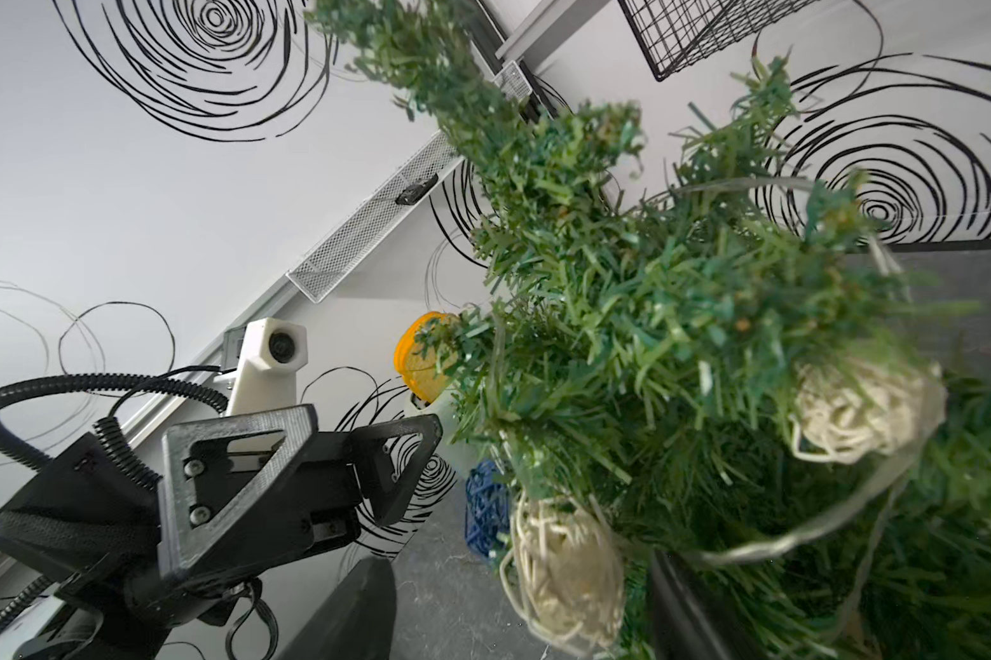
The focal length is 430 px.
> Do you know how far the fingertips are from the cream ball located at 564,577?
10 millimetres
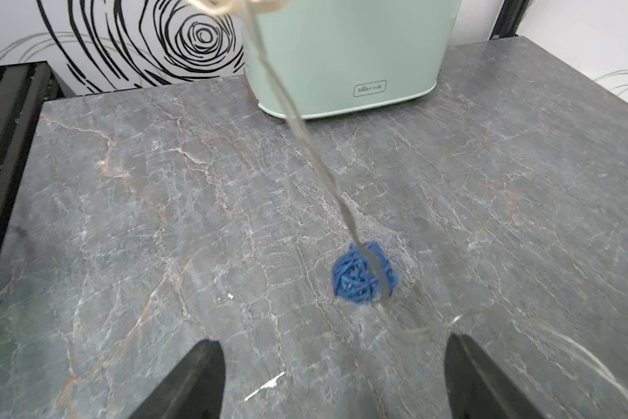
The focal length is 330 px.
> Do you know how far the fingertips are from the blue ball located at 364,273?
163 millimetres
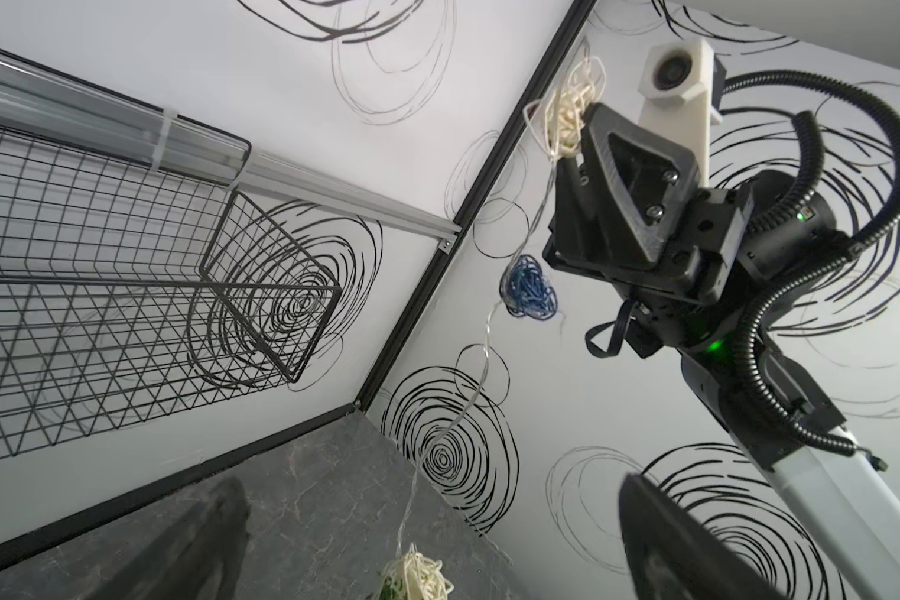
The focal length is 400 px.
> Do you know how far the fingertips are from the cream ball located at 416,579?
128 millimetres
